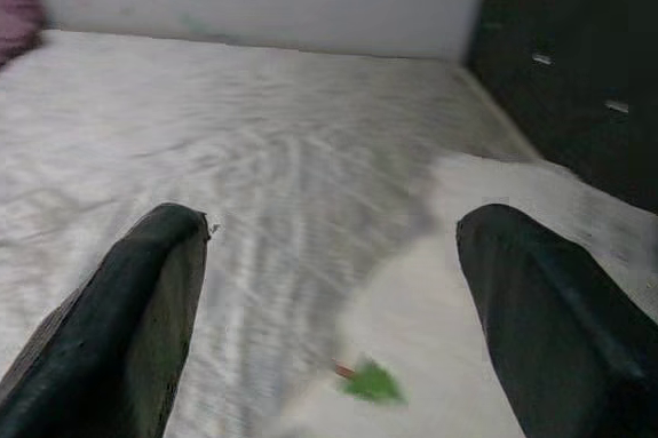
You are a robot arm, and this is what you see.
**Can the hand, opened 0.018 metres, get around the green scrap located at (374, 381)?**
No

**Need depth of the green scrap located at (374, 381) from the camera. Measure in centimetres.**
36 centimetres

